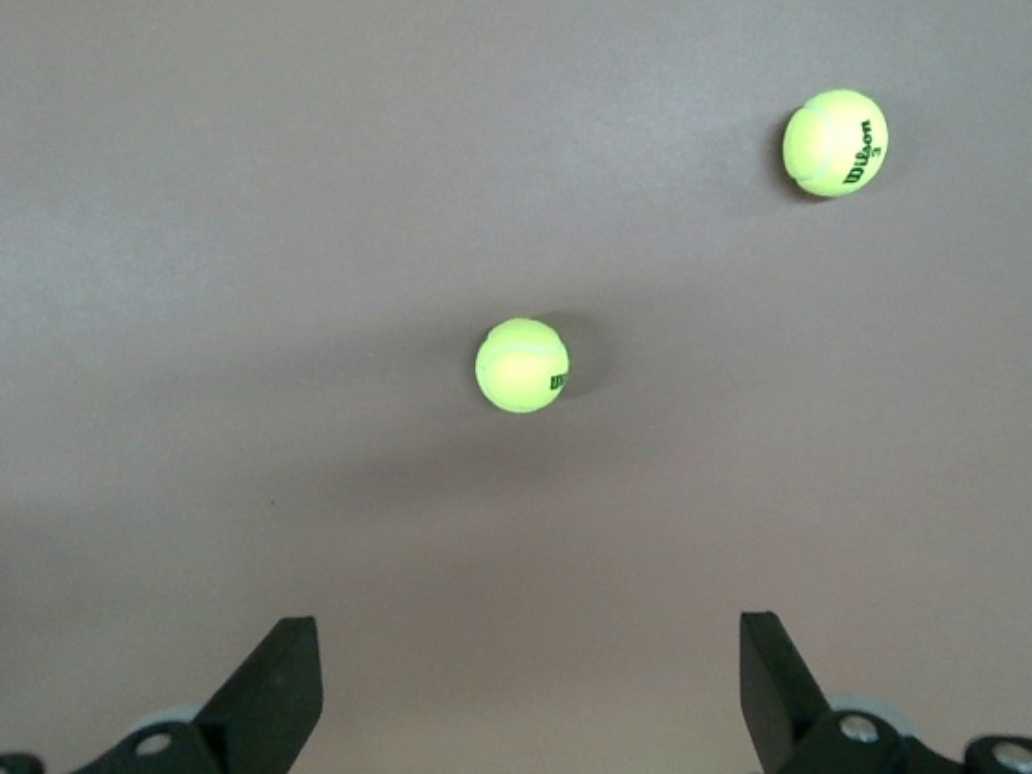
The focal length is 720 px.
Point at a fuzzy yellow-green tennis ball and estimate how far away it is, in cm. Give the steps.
Position in the image: (837, 135)
Edge pixels: (835, 91), (835, 196)
Apparent span = 196 - 91 = 105 px
Physical span ≈ 6.8 cm
Depth = focal length * physical span / apparent span = 720 * 6.8 / 105 = 46.6 cm
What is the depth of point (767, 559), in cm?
58.6
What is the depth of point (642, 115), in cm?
51.6
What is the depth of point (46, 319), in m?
0.553
